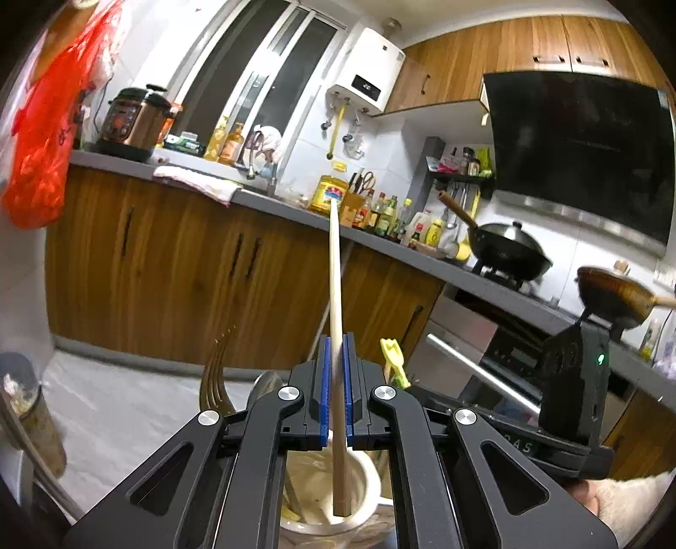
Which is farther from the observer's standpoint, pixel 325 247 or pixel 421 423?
pixel 325 247

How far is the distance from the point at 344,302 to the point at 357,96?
45.64 inches

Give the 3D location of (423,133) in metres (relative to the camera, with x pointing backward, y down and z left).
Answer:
(-1.391, -0.915, -0.537)

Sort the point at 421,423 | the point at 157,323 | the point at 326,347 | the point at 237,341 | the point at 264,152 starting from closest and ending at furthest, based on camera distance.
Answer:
the point at 421,423
the point at 326,347
the point at 157,323
the point at 237,341
the point at 264,152

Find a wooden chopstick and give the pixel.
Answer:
(335,270)

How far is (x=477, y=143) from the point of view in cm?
115.4

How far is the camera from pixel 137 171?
1.850 feet

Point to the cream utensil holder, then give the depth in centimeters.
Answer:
(363, 477), 12.1 centimeters

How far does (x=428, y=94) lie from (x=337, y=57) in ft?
2.19

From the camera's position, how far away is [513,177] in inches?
35.69

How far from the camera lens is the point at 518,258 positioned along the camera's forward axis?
696 millimetres

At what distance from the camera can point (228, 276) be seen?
0.86 m

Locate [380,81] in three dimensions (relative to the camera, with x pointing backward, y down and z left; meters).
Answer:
(-1.225, -1.192, -0.250)

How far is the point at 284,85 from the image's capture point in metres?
1.29

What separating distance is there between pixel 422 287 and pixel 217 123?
4.489ft

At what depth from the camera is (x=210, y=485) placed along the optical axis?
4.5 cm

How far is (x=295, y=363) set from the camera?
115.1cm

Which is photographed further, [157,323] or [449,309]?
[157,323]

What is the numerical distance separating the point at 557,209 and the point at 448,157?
2.295ft
